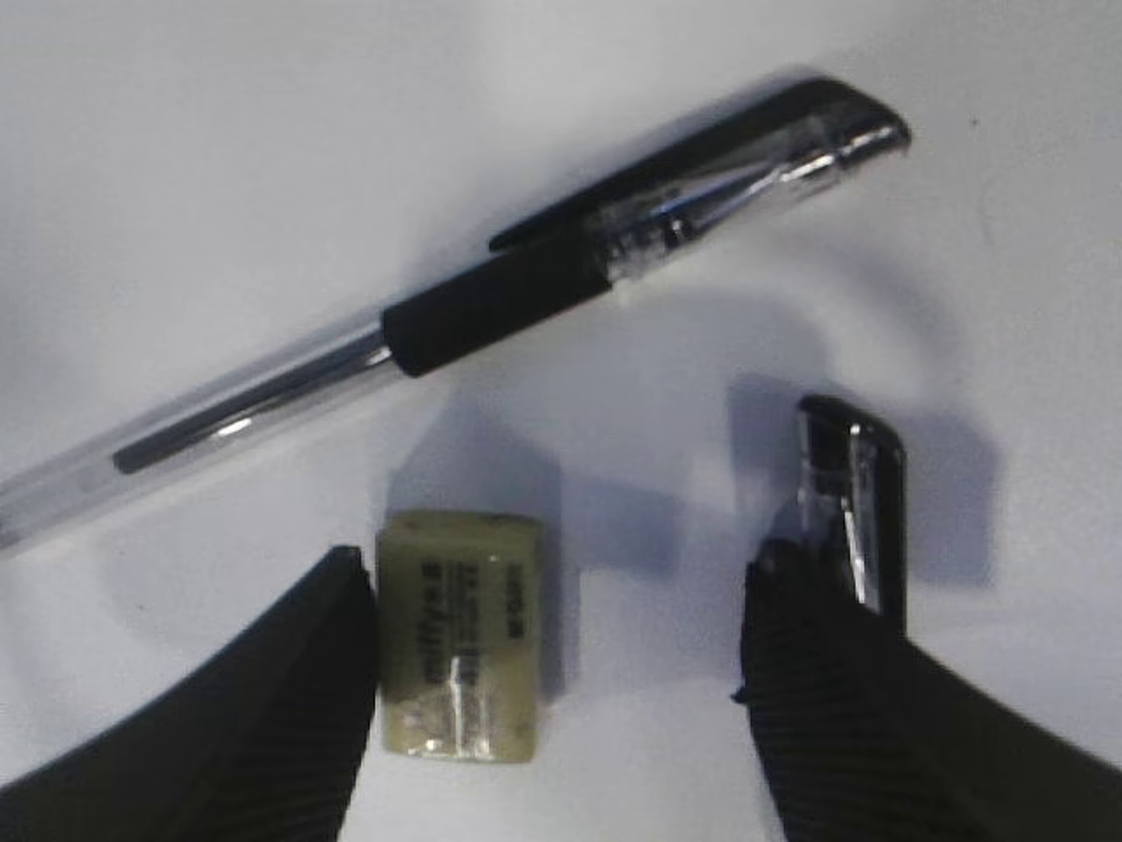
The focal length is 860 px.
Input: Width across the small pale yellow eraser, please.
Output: 2.2 centimetres.
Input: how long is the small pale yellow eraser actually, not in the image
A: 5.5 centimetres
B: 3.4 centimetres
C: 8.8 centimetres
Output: B
